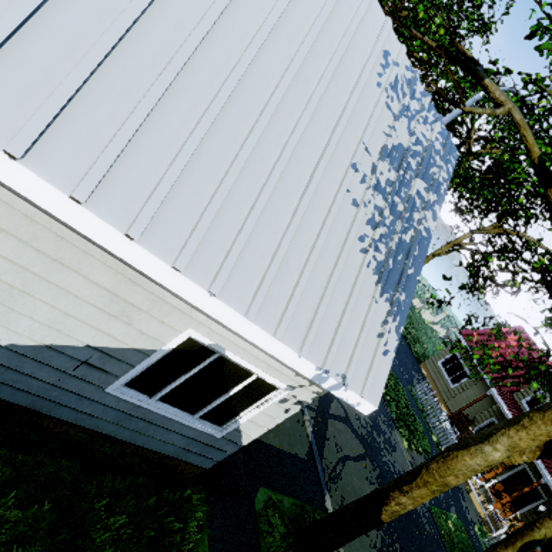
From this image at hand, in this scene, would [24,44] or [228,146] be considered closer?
[24,44]

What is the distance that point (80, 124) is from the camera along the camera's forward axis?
3.60 meters

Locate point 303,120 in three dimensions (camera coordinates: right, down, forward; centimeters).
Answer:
(33, -180, 514)

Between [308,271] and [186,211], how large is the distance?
5.56 ft

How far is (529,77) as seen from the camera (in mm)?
12145

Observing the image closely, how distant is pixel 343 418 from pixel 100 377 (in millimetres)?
10215

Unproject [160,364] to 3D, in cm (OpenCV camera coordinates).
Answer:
(-137, 105, 582)

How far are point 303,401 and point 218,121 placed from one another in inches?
167

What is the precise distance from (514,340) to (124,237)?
2927 cm

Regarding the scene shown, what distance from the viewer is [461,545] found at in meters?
15.9

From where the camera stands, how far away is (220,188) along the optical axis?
4426 mm

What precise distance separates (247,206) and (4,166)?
6.87 feet

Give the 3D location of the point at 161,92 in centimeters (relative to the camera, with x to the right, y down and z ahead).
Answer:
(-96, -159, 397)

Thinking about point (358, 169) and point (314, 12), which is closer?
point (314, 12)

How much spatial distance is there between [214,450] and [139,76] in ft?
18.0

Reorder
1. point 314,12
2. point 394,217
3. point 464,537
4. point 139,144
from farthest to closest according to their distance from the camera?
point 464,537
point 394,217
point 314,12
point 139,144

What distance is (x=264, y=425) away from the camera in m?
7.08

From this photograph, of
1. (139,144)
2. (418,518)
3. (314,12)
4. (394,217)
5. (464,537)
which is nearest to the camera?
(139,144)

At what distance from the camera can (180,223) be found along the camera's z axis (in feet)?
13.8

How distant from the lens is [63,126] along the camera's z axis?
3521mm

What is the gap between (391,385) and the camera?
20958 millimetres

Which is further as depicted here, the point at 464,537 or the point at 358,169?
the point at 464,537

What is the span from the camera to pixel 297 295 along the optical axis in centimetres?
521
